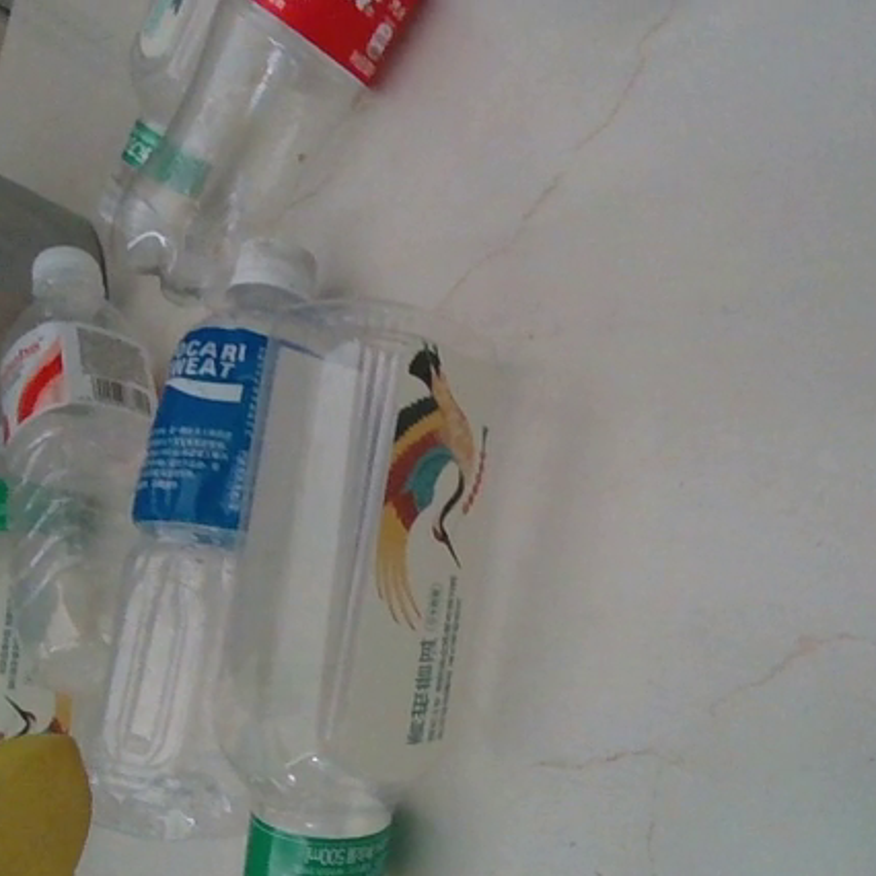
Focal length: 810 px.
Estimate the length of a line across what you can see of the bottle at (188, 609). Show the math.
True span ≈ 18.9 cm
Endpoints: (160, 835), (229, 289)
Span in the image = sqrt((229 - 160)^2 + (835 - 289)^2) = 550 px
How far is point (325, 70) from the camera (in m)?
0.308
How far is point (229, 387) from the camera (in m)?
0.266
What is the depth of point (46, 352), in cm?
35.0
